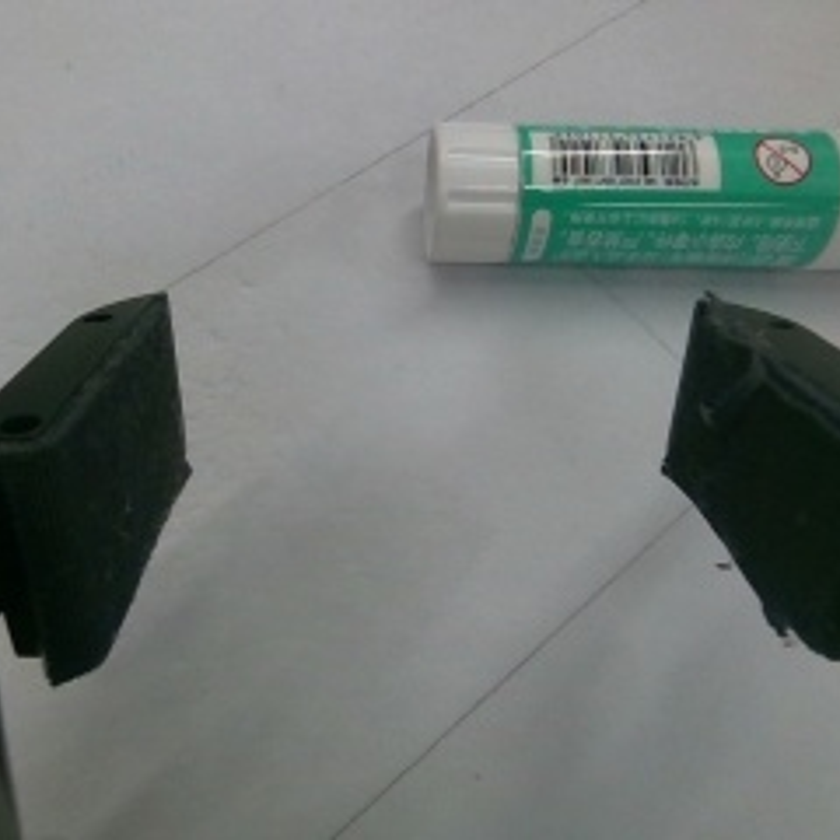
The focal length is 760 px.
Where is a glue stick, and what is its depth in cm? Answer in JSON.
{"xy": [705, 194], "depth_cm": 13.0}
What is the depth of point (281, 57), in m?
0.171
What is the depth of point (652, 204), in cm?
13.1
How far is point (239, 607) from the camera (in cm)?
12.2
